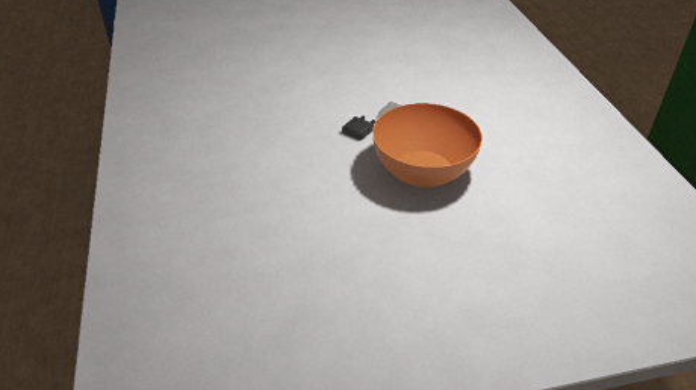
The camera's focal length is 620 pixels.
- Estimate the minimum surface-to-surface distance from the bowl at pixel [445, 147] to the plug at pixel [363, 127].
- approximately 5.4 centimeters
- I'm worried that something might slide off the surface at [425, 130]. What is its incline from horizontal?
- approximately 57°
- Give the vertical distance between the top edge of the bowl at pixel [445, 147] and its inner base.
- approximately 7.0 centimeters
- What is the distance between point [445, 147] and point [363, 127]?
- approximately 14.5 centimeters
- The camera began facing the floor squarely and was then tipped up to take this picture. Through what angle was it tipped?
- approximately 49°
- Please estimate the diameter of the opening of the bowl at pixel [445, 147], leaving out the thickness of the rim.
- approximately 16.6 centimeters
